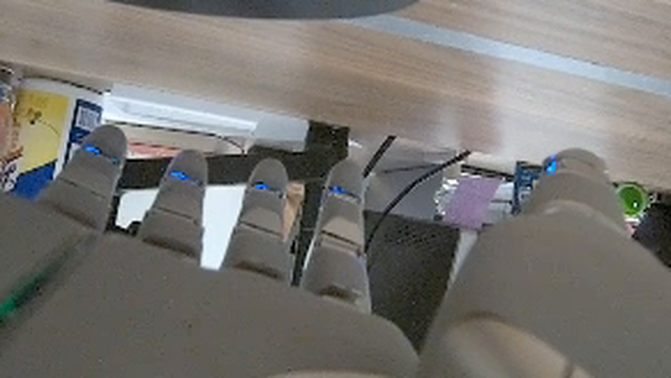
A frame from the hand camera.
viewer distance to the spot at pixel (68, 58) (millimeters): 393
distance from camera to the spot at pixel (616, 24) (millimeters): 200
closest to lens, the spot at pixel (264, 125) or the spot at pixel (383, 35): spot at pixel (383, 35)
